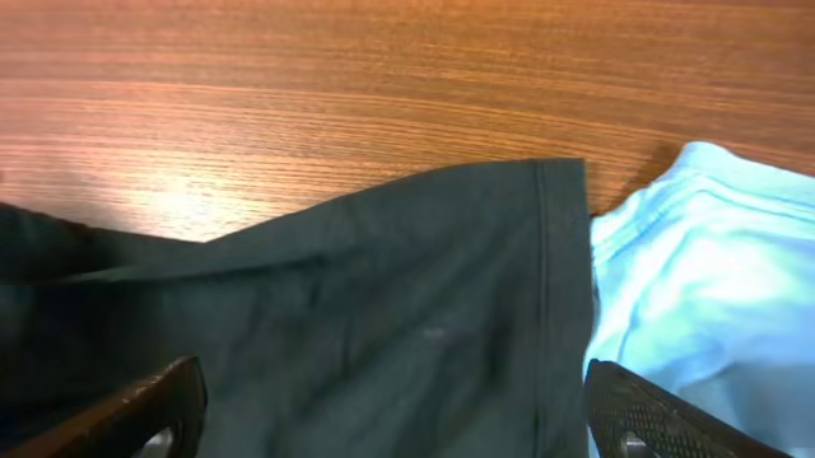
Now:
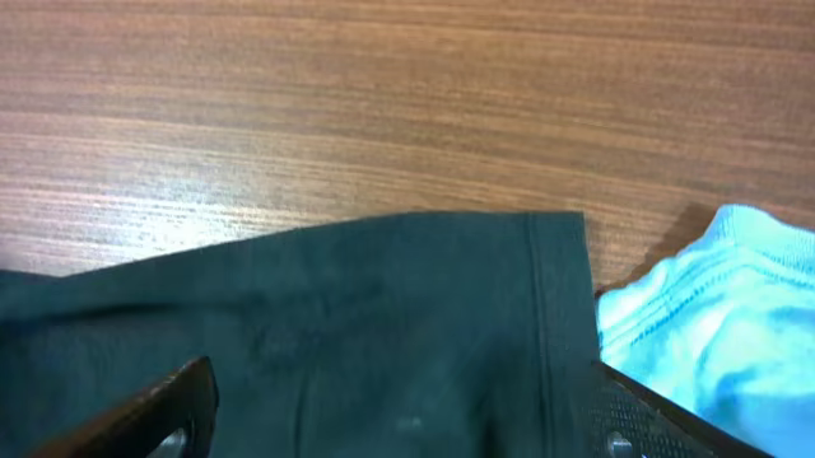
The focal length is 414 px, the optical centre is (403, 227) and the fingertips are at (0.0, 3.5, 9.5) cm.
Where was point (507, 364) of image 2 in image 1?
[514, 283]
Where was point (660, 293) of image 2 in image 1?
[633, 218]
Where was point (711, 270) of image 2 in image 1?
[673, 195]
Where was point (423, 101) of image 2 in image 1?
[431, 60]
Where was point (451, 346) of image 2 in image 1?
[471, 275]
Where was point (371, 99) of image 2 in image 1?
[385, 60]
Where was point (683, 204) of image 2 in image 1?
[655, 143]
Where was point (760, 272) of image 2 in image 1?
[715, 197]
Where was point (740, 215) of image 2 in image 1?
[701, 150]
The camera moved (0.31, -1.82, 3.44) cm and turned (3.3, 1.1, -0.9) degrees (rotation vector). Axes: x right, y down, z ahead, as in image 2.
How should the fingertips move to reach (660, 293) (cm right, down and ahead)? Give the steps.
In image 1: (633, 218)
Lens distortion: small
With the camera's turn undone = (633, 218) rotated by (-3.3, -1.1, 0.9) degrees = (623, 245)
Parallax in y = 245 - 293 = -48 px
Pixels from centre = 245 - 227 = 18 px
Depth = (focal length · move down - pixels from centre · move ahead) / parallax = (414 · (-1.82) - 18 · 3.44) / (-48) = (-753.48 - 61.92) / (-48) = -815.4 / (-48) = 17.0 cm
Right of the camera = (x - centre x) · depth / focal length = (660 - 403) · 17.0 / 414 = 10.6 cm
Down from the camera = (y - centre y) · depth / focal length = (293 - 227) · 17.0 / 414 = 2.7 cm
From the fingertips = (right, down, depth) - fingertips = (10.6, 2.7, 17.0) - (0.0, 3.5, 9.5) = (10.6, -0.8, 7.5) cm
Would the fingertips close on that exact spot? no
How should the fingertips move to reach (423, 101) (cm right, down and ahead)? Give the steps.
In image 1: (431, 60)
Lens distortion: small
With the camera's turn undone = (431, 60) rotated by (-3.3, -1.1, 0.9) degrees = (425, 88)
Parallax in y = 88 - 101 = -13 px
Pixels from centre = 88 - 227 = -139 px
Depth = (focal length · move down - pixels from centre · move ahead) / parallax = (414 · (-1.82) - (-139) · 3.44) / (-13) = (-753.48 - (-478.16)) / (-13) = -275.32 / (-13) = 21.2 cm
Right of the camera = (x - centre x) · depth / focal length = (423 - 403) · 21.2 / 414 = 1.0 cm
Down from the camera = (y - centre y) · depth / focal length = (101 - 227) · 21.2 / 414 = -6.5 cm
From the fingertips = (right, down, depth) - fingertips = (1.0, -6.5, 21.2) - (0.0, 3.5, 9.5) = (1.0, -10.0, 11.7) cm
Would the fingertips close on that exact spot? no
